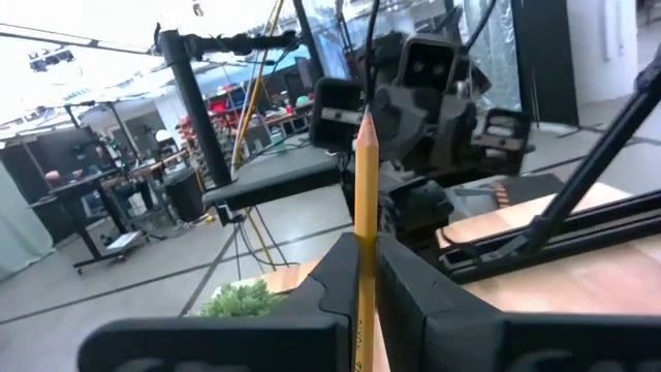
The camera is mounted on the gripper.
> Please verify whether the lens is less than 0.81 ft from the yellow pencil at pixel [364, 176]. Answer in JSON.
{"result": true}
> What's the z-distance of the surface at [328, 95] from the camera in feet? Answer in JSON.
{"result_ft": 1.0}
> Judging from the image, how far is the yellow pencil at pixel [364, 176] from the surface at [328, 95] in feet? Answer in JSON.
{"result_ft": 0.7}
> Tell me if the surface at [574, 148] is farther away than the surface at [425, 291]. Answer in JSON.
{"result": true}
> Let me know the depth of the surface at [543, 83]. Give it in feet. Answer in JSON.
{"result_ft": 11.4}
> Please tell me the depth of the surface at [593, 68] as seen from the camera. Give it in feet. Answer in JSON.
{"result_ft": 11.2}
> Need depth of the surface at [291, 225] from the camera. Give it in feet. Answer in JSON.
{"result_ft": 10.4}
